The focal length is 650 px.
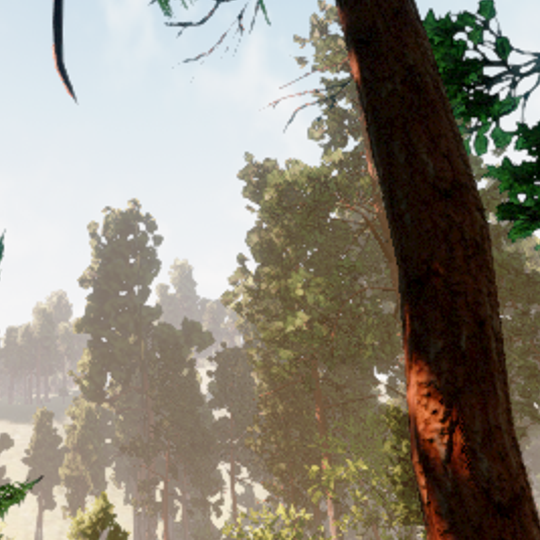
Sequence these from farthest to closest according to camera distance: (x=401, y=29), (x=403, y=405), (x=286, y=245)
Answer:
(x=403, y=405), (x=286, y=245), (x=401, y=29)

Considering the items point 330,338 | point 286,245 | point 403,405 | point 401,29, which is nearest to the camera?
point 401,29

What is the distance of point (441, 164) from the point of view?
440 cm

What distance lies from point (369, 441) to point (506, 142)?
63184 mm

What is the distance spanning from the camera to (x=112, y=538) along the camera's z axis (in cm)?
4012

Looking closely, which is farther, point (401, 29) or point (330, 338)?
point (330, 338)

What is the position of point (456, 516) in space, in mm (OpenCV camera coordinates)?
(917, 1260, 3865)

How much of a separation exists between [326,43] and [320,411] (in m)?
35.0

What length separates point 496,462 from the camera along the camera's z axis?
390 centimetres

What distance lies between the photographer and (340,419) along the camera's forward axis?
6763 centimetres

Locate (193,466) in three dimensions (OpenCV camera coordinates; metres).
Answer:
(-10.03, 23.43, 81.94)

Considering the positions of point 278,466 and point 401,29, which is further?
point 278,466

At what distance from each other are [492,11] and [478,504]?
4337 mm

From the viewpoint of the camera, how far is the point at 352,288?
61398 millimetres

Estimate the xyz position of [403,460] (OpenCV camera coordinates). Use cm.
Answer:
(668, 996, 3878)

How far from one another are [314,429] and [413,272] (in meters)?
63.3

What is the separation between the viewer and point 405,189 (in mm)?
4437

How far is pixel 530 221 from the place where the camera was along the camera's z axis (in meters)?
6.37

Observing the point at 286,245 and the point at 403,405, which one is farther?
the point at 403,405

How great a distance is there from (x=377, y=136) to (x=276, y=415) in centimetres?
6357

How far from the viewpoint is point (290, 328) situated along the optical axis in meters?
53.3

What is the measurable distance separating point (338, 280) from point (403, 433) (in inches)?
712

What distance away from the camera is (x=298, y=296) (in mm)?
56018
